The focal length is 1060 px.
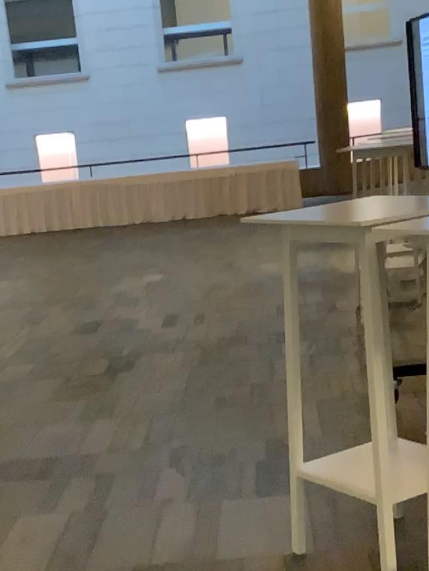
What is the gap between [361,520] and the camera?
12.4 feet

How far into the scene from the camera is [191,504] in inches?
165

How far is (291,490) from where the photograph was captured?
3.52 metres

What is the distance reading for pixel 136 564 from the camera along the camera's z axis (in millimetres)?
3680
